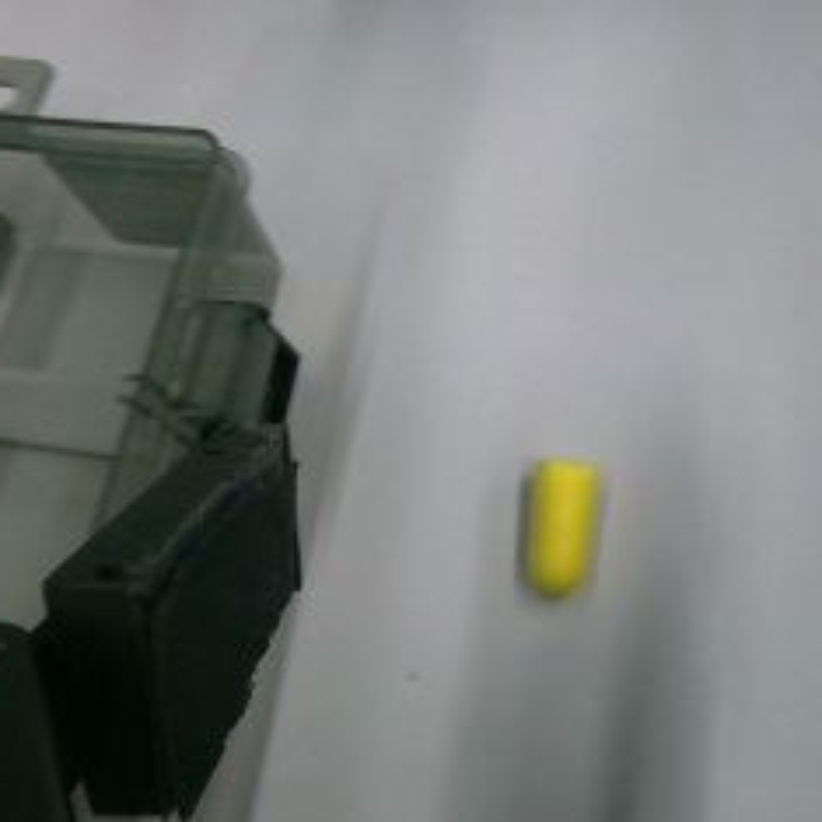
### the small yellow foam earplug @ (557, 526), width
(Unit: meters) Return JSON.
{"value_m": 0.011}

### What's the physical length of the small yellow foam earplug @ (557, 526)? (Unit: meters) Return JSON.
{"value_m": 0.025}

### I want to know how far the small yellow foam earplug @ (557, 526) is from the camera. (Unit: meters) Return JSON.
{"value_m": 0.137}

